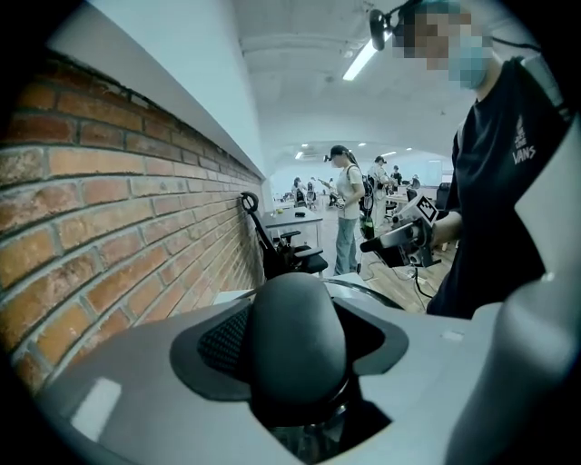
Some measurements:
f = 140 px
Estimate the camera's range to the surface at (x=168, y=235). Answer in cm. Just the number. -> 31.3
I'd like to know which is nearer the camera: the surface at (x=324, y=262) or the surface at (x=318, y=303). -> surface at (x=318, y=303)
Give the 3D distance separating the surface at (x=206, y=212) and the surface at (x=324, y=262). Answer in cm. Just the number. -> 109.3
